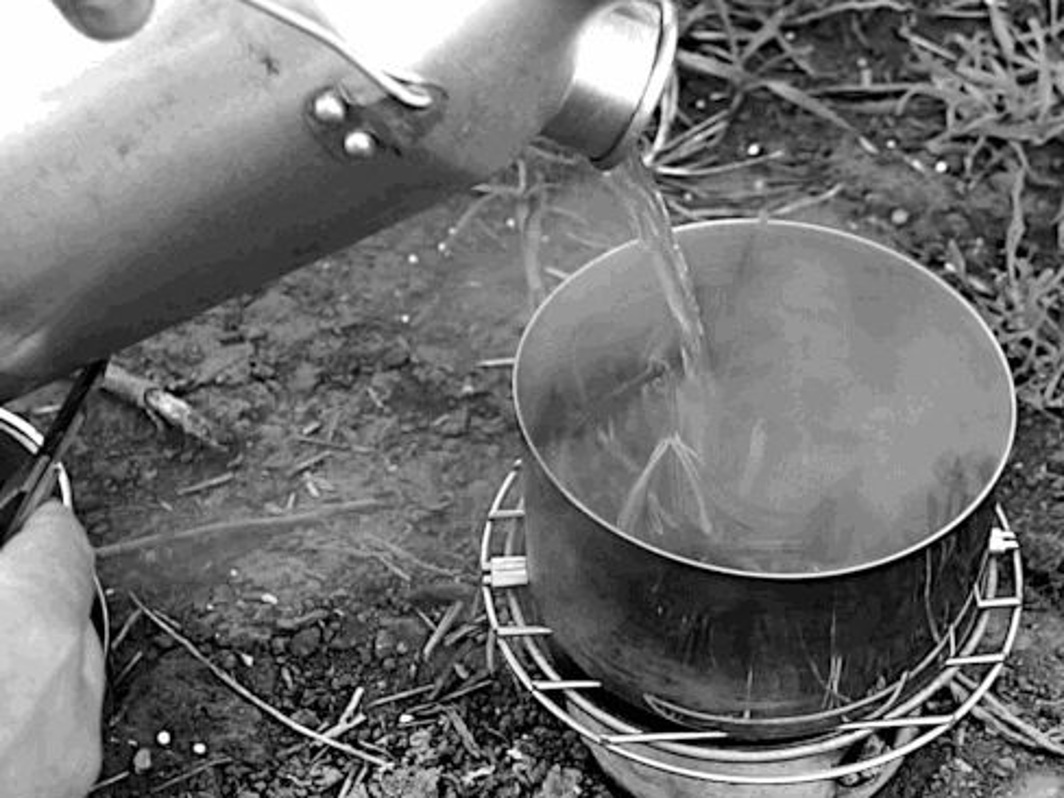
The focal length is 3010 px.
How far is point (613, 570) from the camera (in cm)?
79.0
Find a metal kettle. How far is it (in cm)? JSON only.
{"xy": [234, 90], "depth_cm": 69.4}
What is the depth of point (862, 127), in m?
1.088
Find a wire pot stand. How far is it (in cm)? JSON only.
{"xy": [722, 748], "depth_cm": 83.7}
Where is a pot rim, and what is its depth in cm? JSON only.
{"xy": [762, 572], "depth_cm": 82.0}
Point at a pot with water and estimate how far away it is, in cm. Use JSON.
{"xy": [759, 478], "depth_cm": 91.4}
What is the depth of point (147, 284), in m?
0.729
